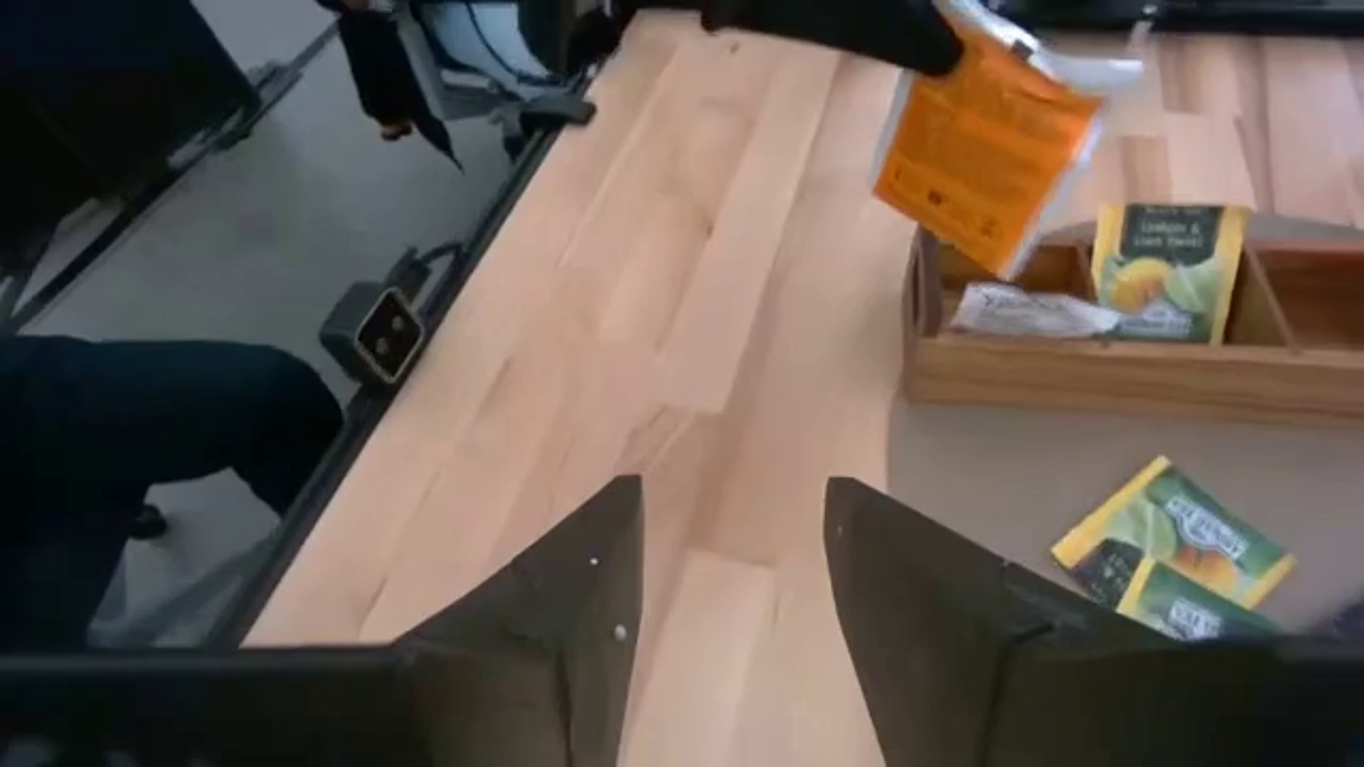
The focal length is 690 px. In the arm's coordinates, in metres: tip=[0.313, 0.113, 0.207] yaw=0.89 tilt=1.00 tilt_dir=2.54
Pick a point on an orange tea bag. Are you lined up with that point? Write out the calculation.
Orange tea bag: at (989, 145)
Spot straight below the gripper: (768, 748)
Gap right in the picture ≈ 0.084 m
Gap up in the picture ≈ 0.141 m
Picture right, in the arm's axes = (cos(yaw), sin(yaw)) = (cos(0.89), sin(0.89)) = (0.629, 0.777)
Picture up, in the arm's axes = (-sin(yaw), cos(yaw)) = (-0.777, 0.629)
Move = gap right * picture right + gap up * picture up = 0.084 * (0.629, 0.777) + 0.141 * (-0.777, 0.629) = (-0.057, 0.154) m
Goal = tip + move = (0.313, 0.113) + (-0.057, 0.154) = (0.256, 0.267) m
Length of the move = sqrt((-0.057)^2 + 0.154^2) = 0.164 m
Lined up (within 0.02 m)? 0.164 >= 0.02, so no
